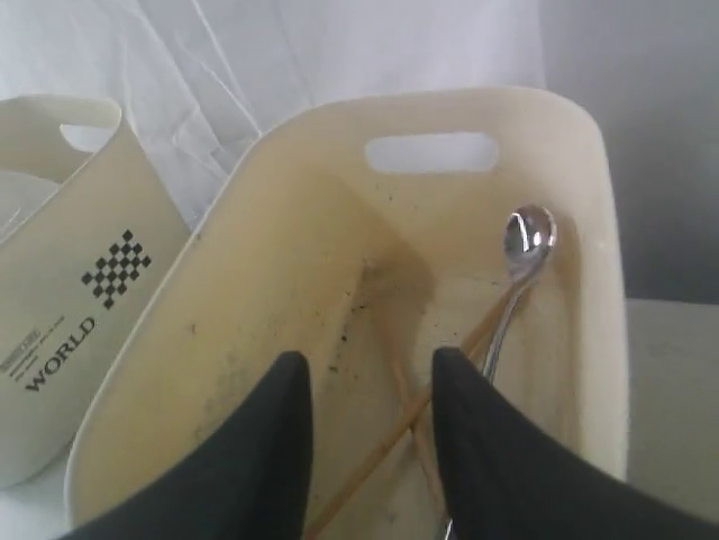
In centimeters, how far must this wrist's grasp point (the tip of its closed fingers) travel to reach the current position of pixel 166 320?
14.4

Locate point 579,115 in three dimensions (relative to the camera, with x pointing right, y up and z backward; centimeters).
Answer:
(10.4, 6.1, -26.2)

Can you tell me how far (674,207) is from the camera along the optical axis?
1.156 ft

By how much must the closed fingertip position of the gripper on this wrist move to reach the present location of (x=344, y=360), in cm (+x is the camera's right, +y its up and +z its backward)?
(-0.8, -4.3, -23.9)

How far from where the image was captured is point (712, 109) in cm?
30.1

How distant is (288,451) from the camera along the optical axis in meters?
0.09

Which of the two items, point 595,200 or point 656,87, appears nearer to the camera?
point 595,200

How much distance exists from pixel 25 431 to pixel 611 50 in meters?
0.40

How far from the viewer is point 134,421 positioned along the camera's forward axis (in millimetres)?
217

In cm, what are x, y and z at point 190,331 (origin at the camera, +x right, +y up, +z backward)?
(-7.6, -3.9, -25.2)

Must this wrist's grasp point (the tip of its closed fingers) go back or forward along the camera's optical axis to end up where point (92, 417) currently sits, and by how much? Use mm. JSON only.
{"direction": "forward", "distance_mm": 78}

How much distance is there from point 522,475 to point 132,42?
40.6 cm

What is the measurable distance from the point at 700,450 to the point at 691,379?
4.2cm

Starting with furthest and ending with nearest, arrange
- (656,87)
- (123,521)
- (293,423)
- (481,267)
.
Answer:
(481,267)
(656,87)
(293,423)
(123,521)

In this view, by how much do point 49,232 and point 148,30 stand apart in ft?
0.52

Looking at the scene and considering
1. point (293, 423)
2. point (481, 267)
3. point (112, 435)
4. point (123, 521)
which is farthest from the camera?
point (481, 267)

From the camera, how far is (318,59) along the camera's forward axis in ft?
1.17

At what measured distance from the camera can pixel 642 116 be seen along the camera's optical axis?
317 millimetres

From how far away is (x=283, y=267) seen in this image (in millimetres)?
330

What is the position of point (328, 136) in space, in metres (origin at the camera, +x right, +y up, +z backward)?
(-0.018, 0.066, -0.338)

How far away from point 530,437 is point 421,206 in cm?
29.1

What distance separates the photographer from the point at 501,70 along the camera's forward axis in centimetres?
32.4

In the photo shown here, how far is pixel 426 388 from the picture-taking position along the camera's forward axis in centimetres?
10.0

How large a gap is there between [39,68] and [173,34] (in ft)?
0.47

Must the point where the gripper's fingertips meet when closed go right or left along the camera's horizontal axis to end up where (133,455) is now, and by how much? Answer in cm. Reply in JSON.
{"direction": "left", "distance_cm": 8.6}

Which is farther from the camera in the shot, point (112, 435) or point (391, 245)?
point (391, 245)

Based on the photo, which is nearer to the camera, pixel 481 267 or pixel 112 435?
pixel 112 435
